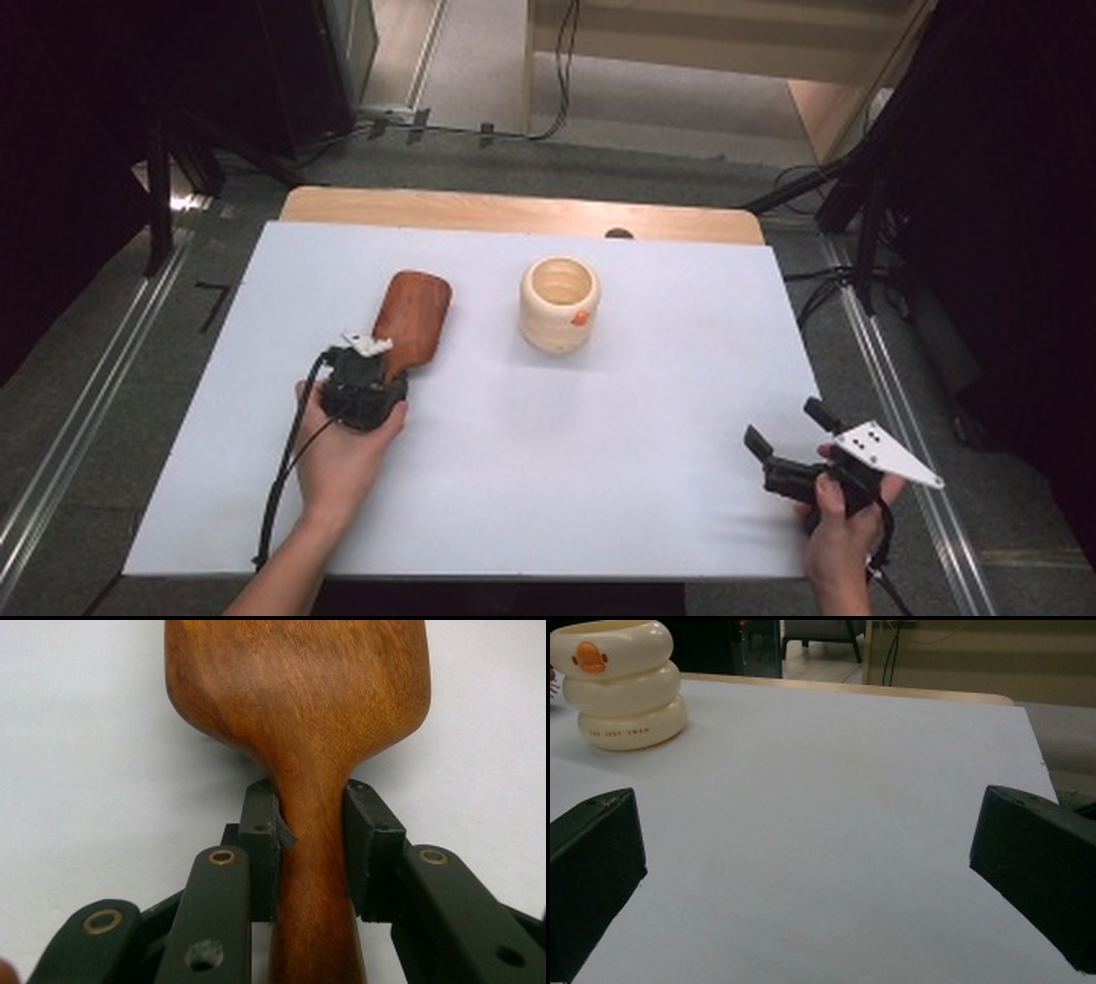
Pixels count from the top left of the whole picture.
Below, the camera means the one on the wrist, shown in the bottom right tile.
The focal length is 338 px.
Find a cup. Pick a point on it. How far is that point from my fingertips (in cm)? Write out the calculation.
Where the fingertips would meet: pixel (809, 825), depth ≈ 11.2 cm
Cup: pixel (618, 685), depth ≈ 27.6 cm
Forward = object depth − fingertip depth = 27.6 − 11.2 = 16.4 cm
Right of the fingertips ≈ -14.4 cm
Down from the fingertips ≈ -10.5 cm
Distance = √(forward² + right² + down²) = √(16.4² + (-14.4)² + (-10.5)²) = 24.2 cm
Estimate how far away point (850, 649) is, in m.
3.66
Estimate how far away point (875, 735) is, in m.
0.31
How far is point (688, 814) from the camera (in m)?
0.23
